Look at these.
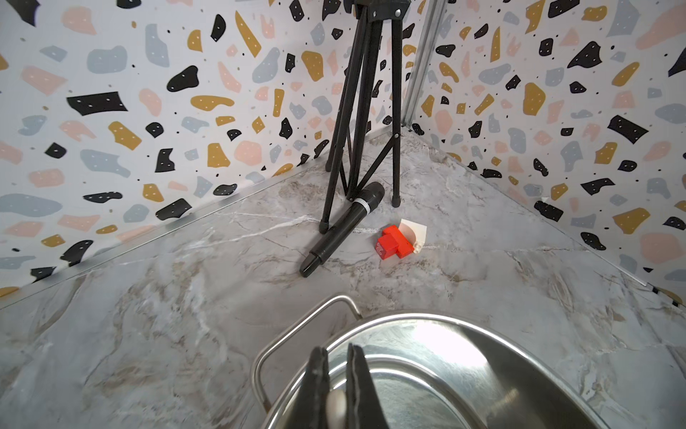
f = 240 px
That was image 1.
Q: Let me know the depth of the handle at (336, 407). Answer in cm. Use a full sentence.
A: From the lens, the handle at (336, 407) is about 7.3 centimetres away.
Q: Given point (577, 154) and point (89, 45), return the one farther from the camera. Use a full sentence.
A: As for point (577, 154) and point (89, 45), the farther away is point (577, 154).
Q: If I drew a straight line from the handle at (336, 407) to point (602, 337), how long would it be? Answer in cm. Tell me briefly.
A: The handle at (336, 407) and point (602, 337) are 52.5 centimetres apart.
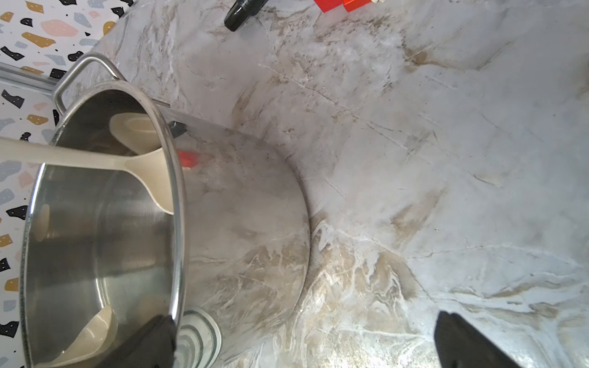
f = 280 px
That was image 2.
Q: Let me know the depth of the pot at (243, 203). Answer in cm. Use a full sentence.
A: From the look of it, the pot at (243, 203) is 21.5 centimetres from the camera.
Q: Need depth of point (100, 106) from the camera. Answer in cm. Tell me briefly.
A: The camera is separated from point (100, 106) by 27.0 centimetres.
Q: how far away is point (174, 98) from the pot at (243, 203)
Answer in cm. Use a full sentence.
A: The distance of the pot at (243, 203) from point (174, 98) is about 33.3 centimetres.
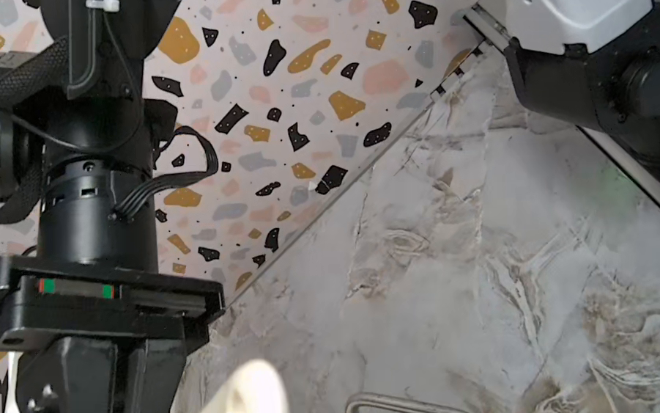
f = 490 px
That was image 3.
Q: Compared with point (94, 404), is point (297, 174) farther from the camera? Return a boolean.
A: True
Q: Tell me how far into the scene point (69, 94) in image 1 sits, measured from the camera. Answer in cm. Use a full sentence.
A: The range from the camera to point (69, 94) in image 1 is 28.9 centimetres.
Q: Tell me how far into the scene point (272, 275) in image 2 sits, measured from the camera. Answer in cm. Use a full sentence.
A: Seen from the camera, point (272, 275) in image 2 lies at a depth of 24.1 centimetres.
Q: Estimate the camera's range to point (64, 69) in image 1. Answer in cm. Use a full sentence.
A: From where the picture was taken, point (64, 69) in image 1 is about 27.6 centimetres away.
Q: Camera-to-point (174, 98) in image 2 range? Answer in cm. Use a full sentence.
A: Relative to the camera, point (174, 98) in image 2 sits at a depth of 46.6 centimetres.
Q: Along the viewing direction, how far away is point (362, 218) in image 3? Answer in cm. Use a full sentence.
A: Relative to the camera, point (362, 218) in image 3 sits at a depth of 67.9 centimetres.
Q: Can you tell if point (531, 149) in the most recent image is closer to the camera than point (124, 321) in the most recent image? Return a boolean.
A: False
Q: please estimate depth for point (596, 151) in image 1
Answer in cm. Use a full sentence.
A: From the lens, point (596, 151) in image 1 is about 46.4 centimetres away.
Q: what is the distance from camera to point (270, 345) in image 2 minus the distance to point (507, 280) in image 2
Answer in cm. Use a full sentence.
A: The offset in depth of point (270, 345) in image 2 relative to point (507, 280) in image 2 is 11.9 centimetres.
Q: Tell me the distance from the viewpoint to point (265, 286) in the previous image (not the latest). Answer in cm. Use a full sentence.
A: The camera's distance to point (265, 286) in the previous image (not the latest) comes out to 23.3 centimetres.
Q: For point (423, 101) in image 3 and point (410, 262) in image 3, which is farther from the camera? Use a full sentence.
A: Comparing how far point (423, 101) in image 3 and point (410, 262) in image 3 are from the camera, the farther is point (423, 101) in image 3.
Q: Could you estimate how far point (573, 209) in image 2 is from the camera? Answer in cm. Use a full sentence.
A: The z-distance from the camera to point (573, 209) in image 2 is 18.9 centimetres.
